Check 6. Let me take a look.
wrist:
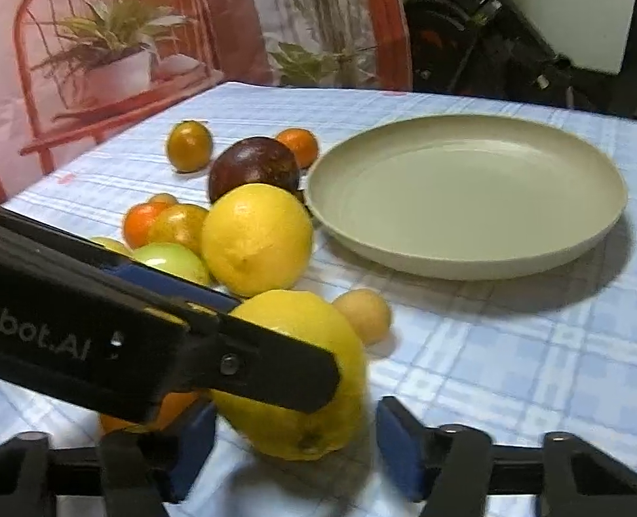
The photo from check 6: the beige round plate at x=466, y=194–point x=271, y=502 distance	219mm.
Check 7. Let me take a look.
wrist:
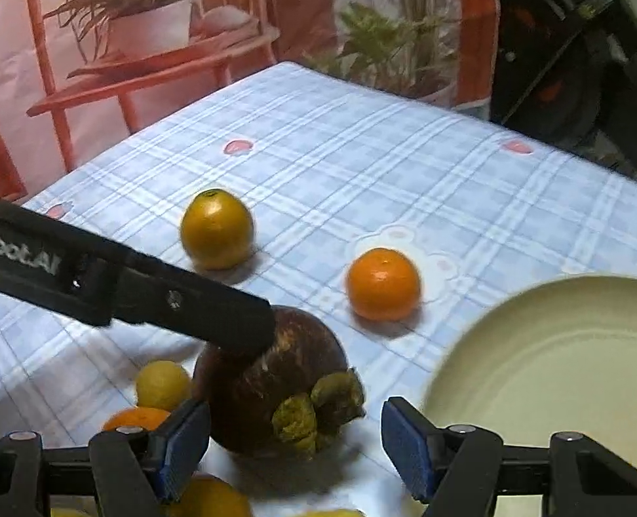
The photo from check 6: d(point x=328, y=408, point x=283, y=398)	24mm.
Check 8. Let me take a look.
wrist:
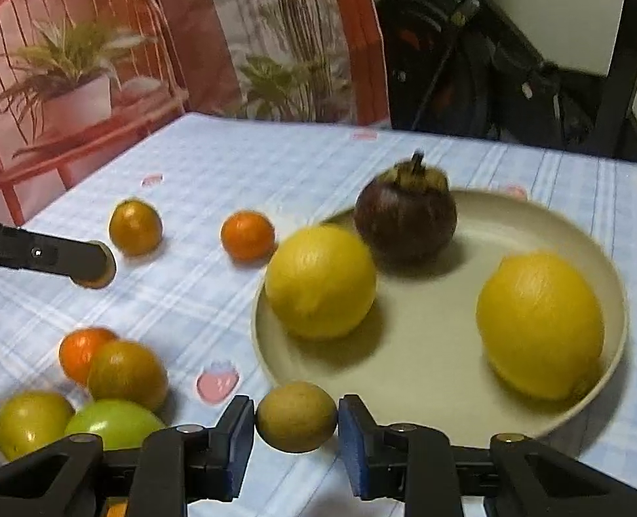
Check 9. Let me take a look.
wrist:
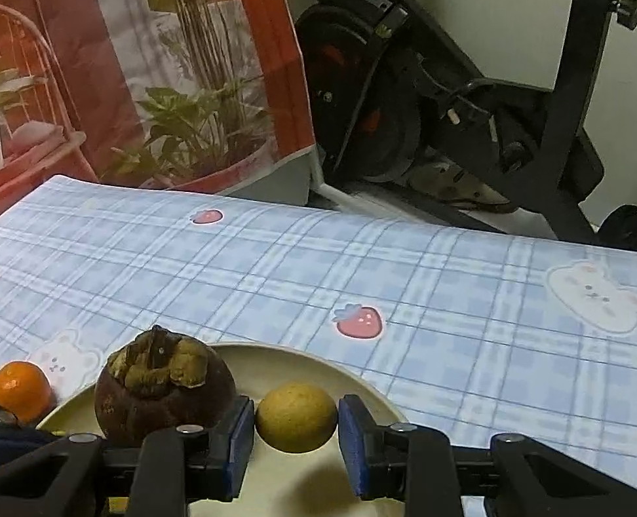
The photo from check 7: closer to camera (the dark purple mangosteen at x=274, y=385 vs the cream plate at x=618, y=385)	The dark purple mangosteen.
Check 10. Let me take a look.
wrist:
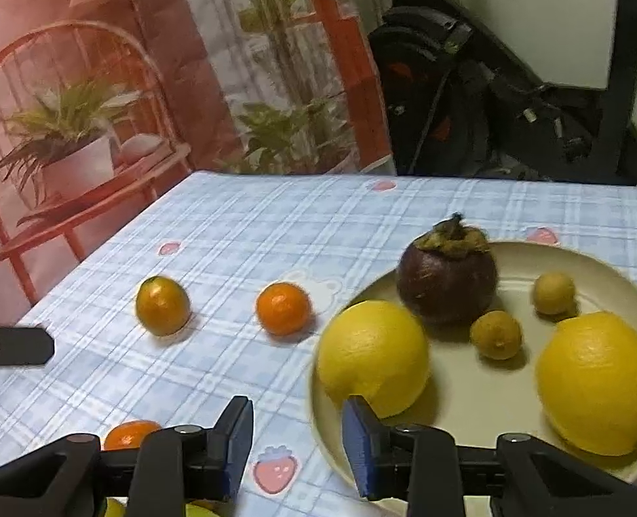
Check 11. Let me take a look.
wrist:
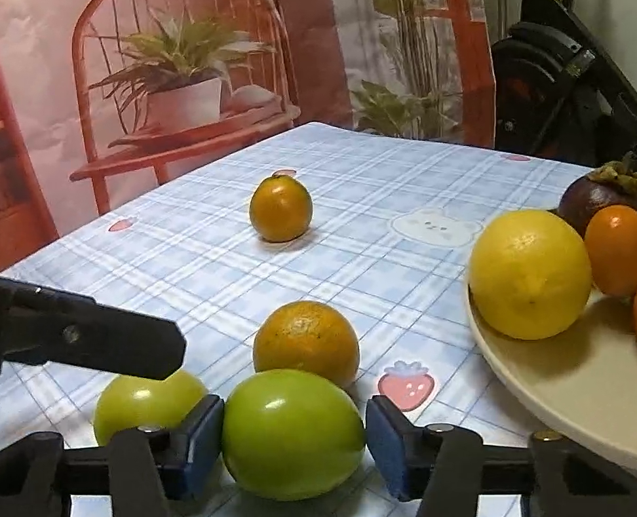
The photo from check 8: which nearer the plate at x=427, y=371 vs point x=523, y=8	The plate at x=427, y=371.
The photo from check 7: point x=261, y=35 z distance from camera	805mm.
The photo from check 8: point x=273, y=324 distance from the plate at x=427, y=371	83mm.
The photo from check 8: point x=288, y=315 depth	238mm.
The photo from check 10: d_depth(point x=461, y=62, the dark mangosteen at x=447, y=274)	765mm.
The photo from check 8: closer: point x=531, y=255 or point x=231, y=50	Point x=531, y=255.
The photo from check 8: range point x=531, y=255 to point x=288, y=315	119mm.
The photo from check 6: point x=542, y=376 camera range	182mm.
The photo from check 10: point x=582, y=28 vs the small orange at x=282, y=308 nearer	The small orange at x=282, y=308.
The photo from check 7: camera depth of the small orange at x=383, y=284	222mm.
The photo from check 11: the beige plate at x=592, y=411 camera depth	163mm.
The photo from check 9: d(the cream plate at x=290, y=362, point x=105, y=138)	807mm.
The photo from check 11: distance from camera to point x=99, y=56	751mm.
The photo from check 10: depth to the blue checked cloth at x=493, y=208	387mm.
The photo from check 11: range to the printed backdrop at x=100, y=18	724mm.
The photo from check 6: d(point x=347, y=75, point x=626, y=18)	745mm.
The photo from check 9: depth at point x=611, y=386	193mm.
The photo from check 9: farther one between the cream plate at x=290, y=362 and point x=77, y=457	The cream plate at x=290, y=362.
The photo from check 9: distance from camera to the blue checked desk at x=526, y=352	221mm.
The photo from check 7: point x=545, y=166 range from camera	331mm.
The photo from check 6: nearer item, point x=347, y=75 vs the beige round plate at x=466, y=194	The beige round plate at x=466, y=194.
